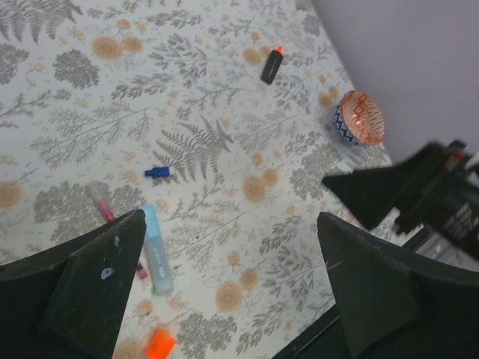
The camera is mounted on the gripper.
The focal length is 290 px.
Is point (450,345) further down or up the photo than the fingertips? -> Down.
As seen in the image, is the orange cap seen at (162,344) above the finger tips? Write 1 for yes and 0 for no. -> 0.
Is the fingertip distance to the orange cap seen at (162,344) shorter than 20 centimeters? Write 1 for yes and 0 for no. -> 0
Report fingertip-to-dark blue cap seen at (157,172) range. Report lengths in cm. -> 28.4 centimeters.
